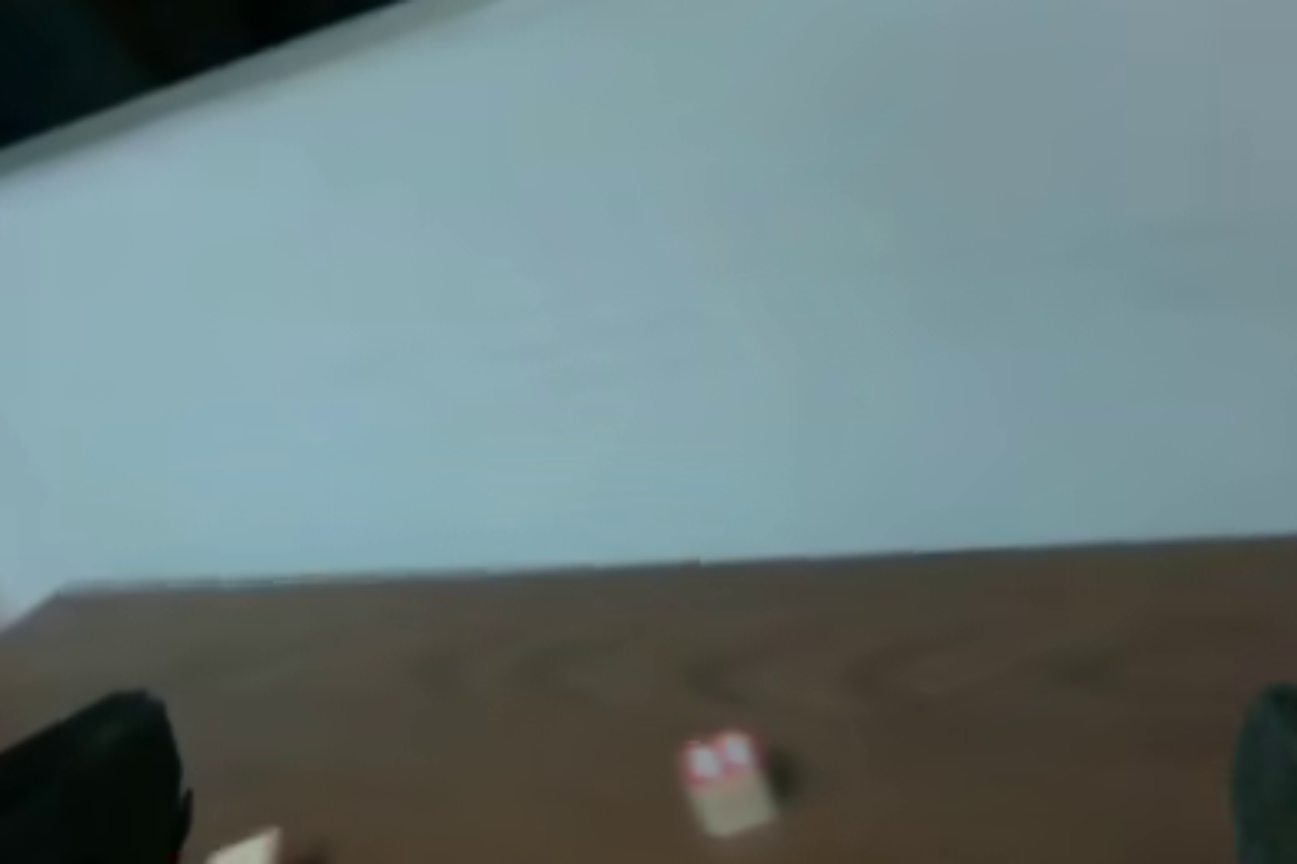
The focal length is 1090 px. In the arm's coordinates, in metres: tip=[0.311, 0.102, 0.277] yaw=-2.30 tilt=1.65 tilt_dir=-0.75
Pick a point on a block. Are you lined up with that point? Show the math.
Block: at (718, 762)
Where the gripper would land if lowered straight down: below the image
Error right in the image ≈ -0.077 m
Error up in the image ≈ 0.317 m
Image right, in the arm's axes = (cos(yaw), sin(yaw)) = (cos(-2.30), sin(-2.30)) = (-0.666, -0.746)
Image up, in the arm's axes = (-sin(yaw), cos(yaw)) = (0.746, -0.666)
Move = error right * image right + error up * image up = -0.077 * (-0.666, -0.746) + 0.317 * (0.746, -0.666) = (0.288, -0.154) m
Target = tip + move = (0.311, 0.102) + (0.288, -0.154) = (0.599, -0.052) m
Distance to move = sqrt(0.288^2 + (-0.154)^2) = 0.327 m
Lined up (within 0.02 m)? 0.327 >= 0.02, so no
